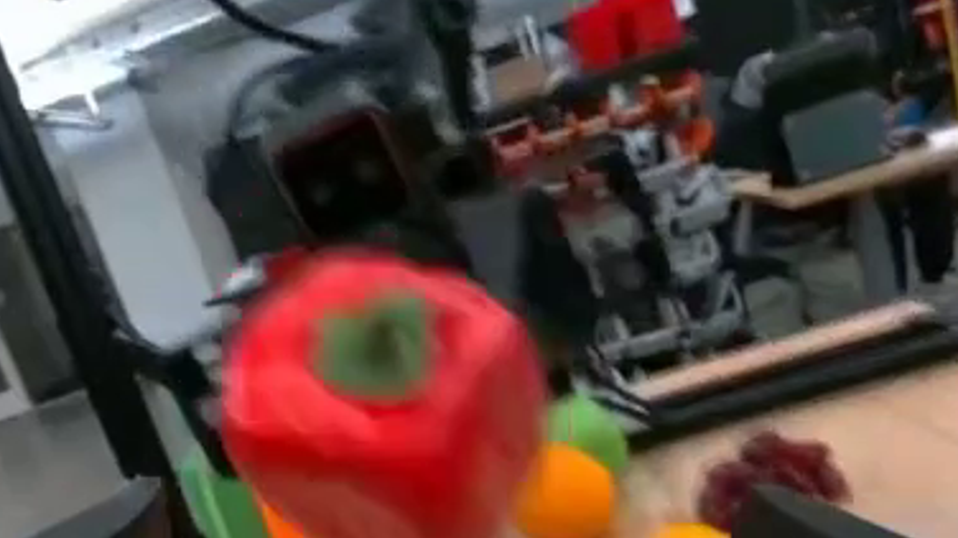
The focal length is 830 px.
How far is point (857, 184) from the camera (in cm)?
204.4
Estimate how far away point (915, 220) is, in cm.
227.6
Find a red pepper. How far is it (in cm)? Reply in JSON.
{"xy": [383, 383], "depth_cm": 17.8}
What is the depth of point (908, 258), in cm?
232.3
